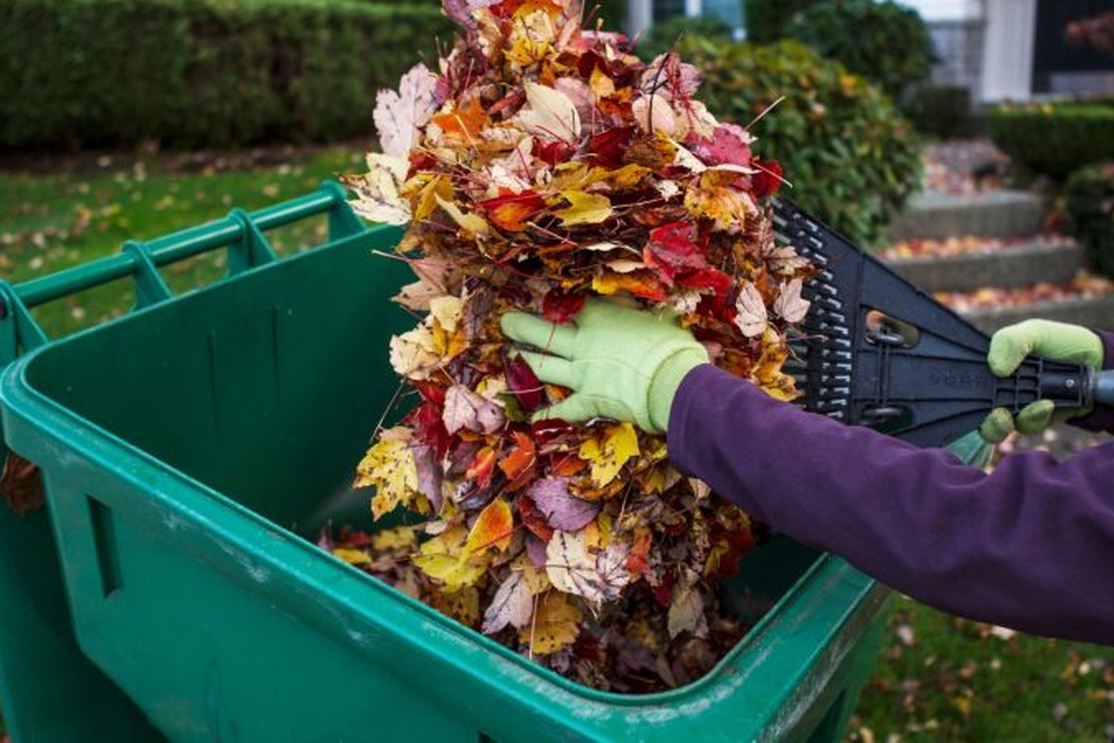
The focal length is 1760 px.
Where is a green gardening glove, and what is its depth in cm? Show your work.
Location: (609, 362)
Endpoints: (502, 331), (707, 362)
Size in the image = √((707 - 502)² + (362 - 331)²) = 207 px
Actual size ≈ 15.8 cm
Distance = focal length × actual size / size in the image = 1760 × 15.8 / 207 = 134.3 cm
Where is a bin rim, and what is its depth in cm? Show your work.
Location: (289, 537)
Endpoints: (5, 378), (791, 676)
Size in the image = √((791 - 5)² + (676 - 378)²) = 841 px
Actual size ≈ 63.4 cm
Distance = focal length × actual size / size in the image = 1760 × 63.4 / 841 = 132.7 cm
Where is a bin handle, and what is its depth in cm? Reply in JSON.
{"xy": [155, 256], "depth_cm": 167.7}
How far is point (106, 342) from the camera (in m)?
1.566
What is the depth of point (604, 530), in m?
1.393
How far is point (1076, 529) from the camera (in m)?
1.171
